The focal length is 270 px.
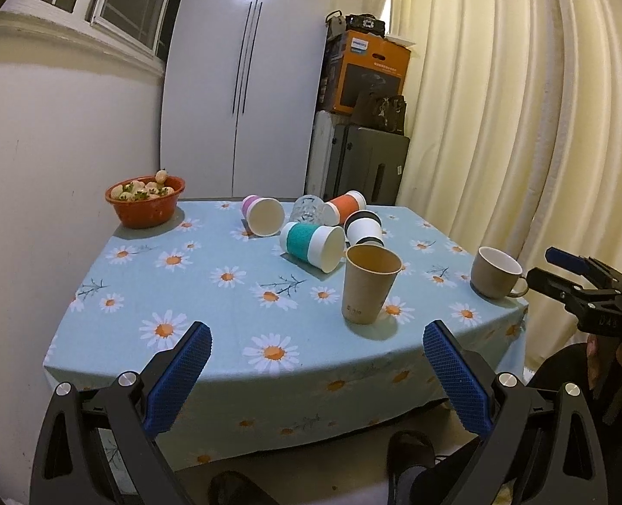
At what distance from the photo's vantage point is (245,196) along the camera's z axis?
5.846ft

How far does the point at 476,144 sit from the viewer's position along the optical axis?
93.8 cm

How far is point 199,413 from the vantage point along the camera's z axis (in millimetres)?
249

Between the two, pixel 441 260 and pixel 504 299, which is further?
pixel 441 260

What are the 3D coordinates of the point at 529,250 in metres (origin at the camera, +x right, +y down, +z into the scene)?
(0.822, -0.004, 0.758)

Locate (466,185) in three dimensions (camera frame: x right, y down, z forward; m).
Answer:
(0.705, -0.303, 1.032)

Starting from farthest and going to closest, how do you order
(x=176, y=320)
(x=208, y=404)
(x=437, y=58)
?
(x=437, y=58) → (x=176, y=320) → (x=208, y=404)

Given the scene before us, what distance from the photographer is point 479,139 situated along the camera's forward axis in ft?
3.026

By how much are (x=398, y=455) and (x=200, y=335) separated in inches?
24.55

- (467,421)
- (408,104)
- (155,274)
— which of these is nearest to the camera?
(467,421)

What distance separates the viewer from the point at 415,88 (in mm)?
1262

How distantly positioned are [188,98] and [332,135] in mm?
943

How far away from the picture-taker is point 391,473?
43.6 cm

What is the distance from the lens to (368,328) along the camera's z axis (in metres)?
0.327

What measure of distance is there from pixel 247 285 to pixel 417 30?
178.1 cm

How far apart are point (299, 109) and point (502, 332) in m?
1.666

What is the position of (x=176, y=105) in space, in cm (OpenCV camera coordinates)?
(-85.0, -91.2, 132.4)

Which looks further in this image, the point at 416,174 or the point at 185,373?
the point at 416,174

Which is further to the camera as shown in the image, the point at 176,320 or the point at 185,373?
the point at 176,320

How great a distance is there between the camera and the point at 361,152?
4.325 ft

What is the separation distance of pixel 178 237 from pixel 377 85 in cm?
145.7

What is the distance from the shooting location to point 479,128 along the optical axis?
90.5 cm

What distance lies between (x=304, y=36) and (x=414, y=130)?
95.7 centimetres
